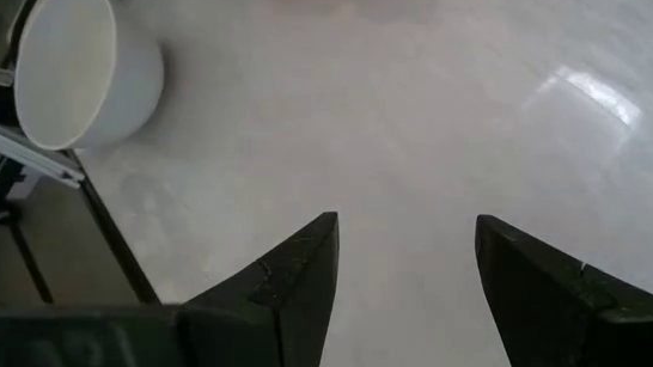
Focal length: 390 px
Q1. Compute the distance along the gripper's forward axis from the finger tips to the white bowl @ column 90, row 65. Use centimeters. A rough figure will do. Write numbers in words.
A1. Thirty centimetres

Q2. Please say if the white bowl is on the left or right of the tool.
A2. Left

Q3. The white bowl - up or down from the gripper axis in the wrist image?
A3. Up

